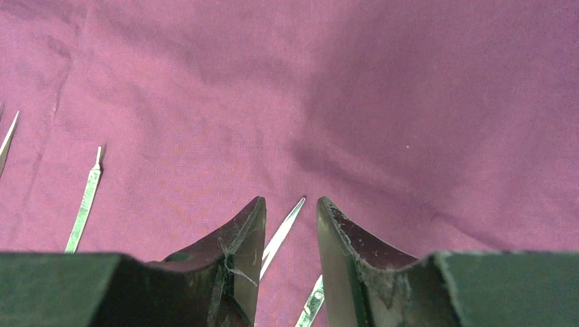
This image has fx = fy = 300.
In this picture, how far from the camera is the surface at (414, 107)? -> 20.8 centimeters.
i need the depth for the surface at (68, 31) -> 23.5 centimeters.
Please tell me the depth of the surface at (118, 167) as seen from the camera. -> 24.5 centimeters.
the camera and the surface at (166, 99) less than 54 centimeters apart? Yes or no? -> Yes.
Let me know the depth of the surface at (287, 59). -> 21.5 centimeters.
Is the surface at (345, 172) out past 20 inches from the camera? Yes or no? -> No.
